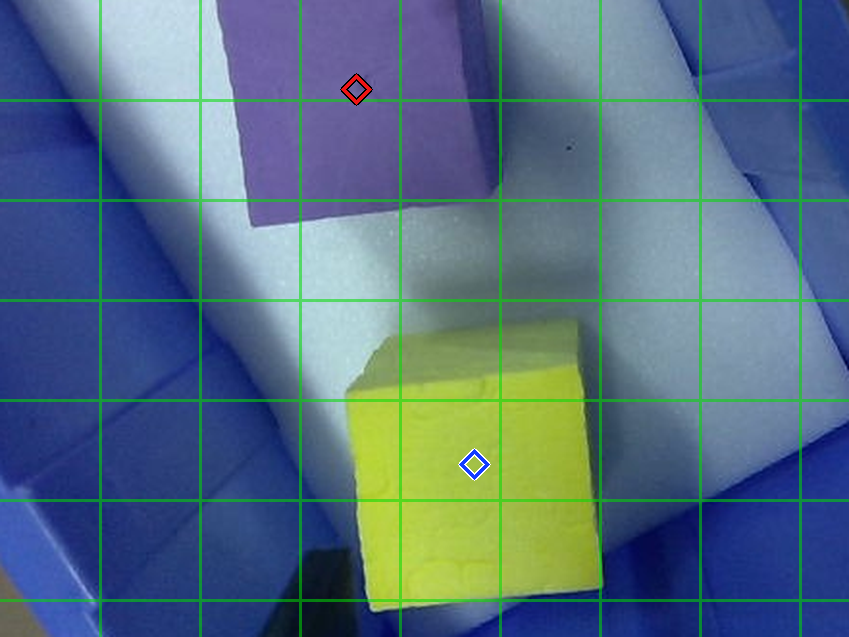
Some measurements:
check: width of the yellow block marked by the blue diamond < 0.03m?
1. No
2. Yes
1
